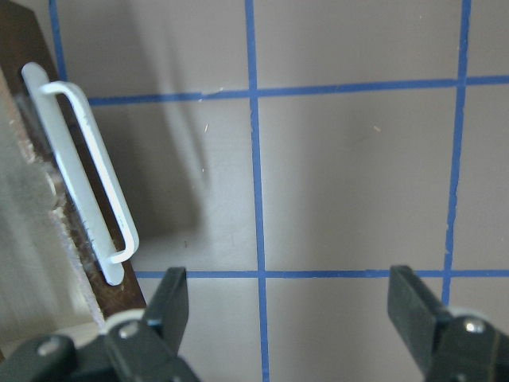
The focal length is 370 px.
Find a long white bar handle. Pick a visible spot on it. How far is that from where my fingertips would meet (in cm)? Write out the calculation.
Where the fingertips would meet: pixel (287, 279), depth ≈ 15.9 cm
Long white bar handle: pixel (43, 91), depth ≈ 30.5 cm
Forward = object depth - fingertip depth = 30.5 - 15.9 = 14.6 cm
Right of the fingertips ≈ -19.0 cm
Down from the fingertips ≈ -11.9 cm
Straight-line distance = sqrt(forward^2 + right^2 + down^2) = sqrt(14.6^2 + (-19.0)^2 + (-11.9)^2) = 26.8 cm
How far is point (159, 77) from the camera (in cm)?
44.9
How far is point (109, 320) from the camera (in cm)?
32.1
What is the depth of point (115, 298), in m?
0.339
